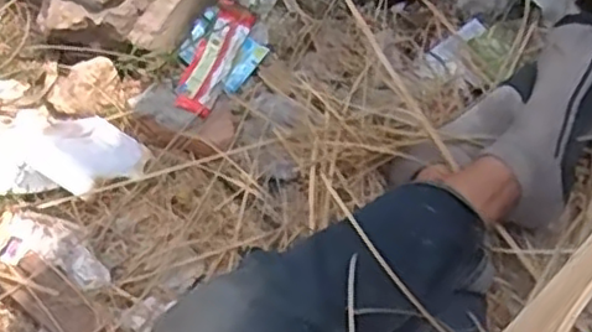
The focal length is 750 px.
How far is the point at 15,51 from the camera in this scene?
3.237 ft

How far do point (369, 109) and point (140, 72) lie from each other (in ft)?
1.005

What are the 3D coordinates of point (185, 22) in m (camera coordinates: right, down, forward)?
(-0.151, -0.195, 1.014)

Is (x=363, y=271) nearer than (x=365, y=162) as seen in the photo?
Yes

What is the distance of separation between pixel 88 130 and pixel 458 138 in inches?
17.48

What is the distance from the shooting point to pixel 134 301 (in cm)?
86.4

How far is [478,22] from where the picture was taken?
3.839ft

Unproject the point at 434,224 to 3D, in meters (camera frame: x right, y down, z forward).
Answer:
(0.134, 0.057, 0.773)

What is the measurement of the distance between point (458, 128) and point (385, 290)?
314 mm

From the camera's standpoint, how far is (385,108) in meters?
1.004

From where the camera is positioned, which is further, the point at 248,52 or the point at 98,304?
the point at 248,52

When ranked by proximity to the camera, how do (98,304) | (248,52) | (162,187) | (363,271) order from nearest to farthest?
1. (363,271)
2. (98,304)
3. (162,187)
4. (248,52)

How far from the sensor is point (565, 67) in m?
0.888

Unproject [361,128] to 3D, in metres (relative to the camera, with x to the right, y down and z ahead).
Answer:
(0.081, -0.049, 0.978)

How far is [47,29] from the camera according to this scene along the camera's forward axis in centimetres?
94.4

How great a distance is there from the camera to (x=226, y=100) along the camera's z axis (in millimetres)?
995

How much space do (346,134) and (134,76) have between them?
0.289m

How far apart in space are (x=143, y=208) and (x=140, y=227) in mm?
23

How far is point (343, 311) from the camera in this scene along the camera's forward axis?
25.11 inches

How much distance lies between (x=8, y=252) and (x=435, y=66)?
62.6 centimetres

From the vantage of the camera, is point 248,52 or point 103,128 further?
point 248,52

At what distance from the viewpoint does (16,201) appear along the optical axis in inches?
35.01

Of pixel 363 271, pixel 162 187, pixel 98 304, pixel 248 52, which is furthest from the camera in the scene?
pixel 248 52
